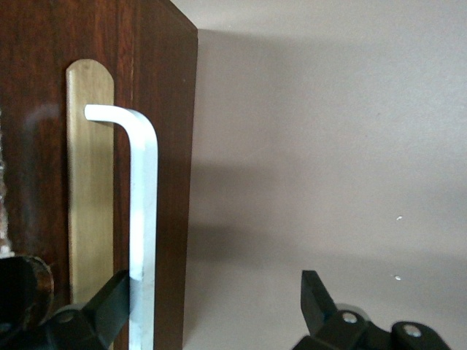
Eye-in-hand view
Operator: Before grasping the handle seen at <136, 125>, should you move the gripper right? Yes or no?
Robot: no
